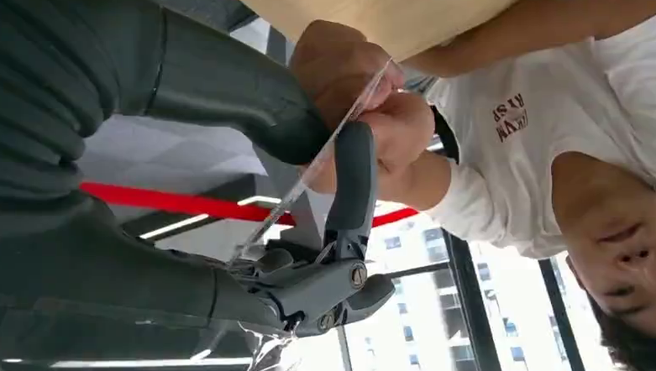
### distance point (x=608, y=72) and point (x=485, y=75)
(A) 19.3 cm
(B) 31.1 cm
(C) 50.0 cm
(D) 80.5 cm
A

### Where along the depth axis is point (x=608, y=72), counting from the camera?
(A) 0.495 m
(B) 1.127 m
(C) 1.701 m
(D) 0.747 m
A

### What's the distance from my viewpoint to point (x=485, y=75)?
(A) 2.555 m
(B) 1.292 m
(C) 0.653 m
C

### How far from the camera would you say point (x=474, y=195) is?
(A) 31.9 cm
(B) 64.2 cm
B

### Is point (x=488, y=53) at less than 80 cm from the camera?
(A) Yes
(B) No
A

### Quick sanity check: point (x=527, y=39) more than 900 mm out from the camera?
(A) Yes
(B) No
B

